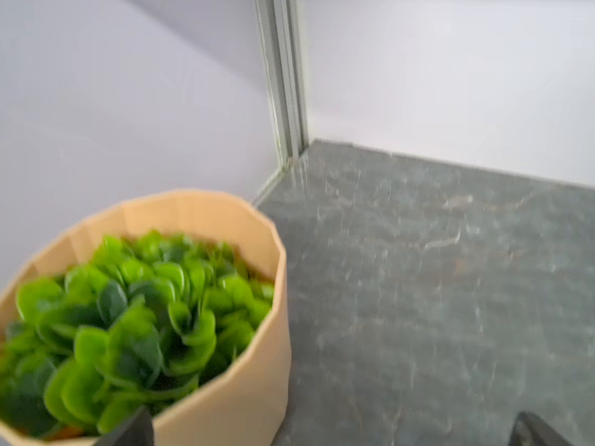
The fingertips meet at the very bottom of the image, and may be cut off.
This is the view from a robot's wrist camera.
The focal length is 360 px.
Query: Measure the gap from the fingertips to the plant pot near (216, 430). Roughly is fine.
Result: 7cm
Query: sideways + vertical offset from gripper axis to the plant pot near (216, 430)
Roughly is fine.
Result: 4cm left and 5cm down
